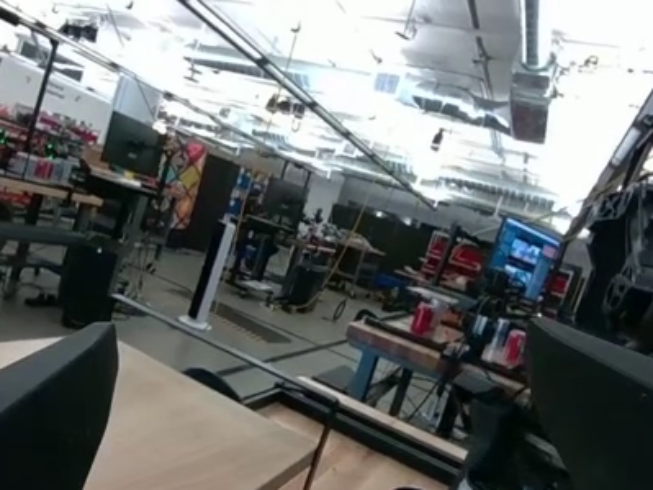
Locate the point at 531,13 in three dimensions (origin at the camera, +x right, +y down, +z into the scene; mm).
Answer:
(1335, -1521, 3669)

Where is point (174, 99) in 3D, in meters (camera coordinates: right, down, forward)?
(-1.546, -1.473, 5.265)

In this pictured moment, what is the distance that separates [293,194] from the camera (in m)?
5.357

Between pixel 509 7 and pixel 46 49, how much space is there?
392.1 centimetres

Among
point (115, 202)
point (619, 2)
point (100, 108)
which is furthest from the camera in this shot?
point (100, 108)

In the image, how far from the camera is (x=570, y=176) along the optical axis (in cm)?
539.6

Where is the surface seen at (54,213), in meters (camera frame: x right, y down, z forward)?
(-1.917, -0.221, 3.564)

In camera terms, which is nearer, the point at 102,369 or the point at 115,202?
the point at 102,369

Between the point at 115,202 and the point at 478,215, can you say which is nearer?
the point at 115,202

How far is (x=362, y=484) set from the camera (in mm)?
647

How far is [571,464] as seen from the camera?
0.095 metres

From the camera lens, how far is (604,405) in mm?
88

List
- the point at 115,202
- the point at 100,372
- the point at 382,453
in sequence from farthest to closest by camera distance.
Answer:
the point at 115,202 → the point at 382,453 → the point at 100,372

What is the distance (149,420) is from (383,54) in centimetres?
515.5

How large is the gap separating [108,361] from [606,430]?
87 millimetres

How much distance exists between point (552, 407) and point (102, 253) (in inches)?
149.15

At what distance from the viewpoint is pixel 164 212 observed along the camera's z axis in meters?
4.873

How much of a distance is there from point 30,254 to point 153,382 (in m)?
4.019

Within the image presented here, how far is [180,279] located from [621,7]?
4084 millimetres

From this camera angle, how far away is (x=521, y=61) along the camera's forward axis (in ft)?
13.739

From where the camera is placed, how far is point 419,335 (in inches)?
84.65

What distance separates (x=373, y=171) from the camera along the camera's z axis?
219.45 inches
